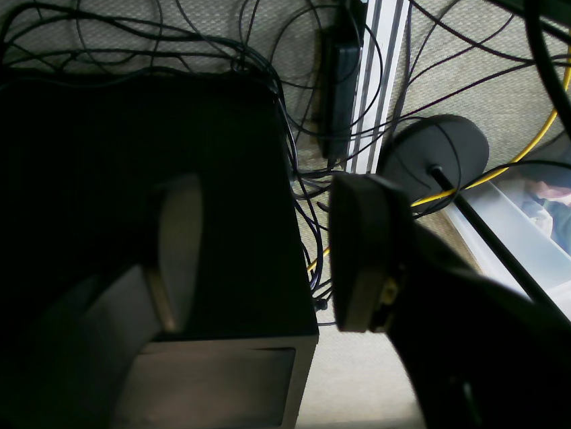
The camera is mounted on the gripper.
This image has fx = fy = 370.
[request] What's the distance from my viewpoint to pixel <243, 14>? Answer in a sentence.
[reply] That's 20.3 in.
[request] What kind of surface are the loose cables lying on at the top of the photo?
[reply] A light, textured, carpet-like surface
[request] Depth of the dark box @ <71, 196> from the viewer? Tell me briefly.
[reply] Maybe 12.9 in.
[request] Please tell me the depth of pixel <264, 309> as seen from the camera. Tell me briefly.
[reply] About 9.9 in.
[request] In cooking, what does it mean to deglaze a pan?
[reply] It means adding liquid to a hot pan to loosen and dissolve the browned bits stuck to the bottom.
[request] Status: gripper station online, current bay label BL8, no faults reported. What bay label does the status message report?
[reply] The status message reports bay label BL8.
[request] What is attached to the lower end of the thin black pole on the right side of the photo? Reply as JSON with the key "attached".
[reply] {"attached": "a round dark base"}
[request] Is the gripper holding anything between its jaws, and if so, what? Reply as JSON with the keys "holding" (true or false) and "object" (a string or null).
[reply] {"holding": false, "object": null}
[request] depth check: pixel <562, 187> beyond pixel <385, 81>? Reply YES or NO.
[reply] YES
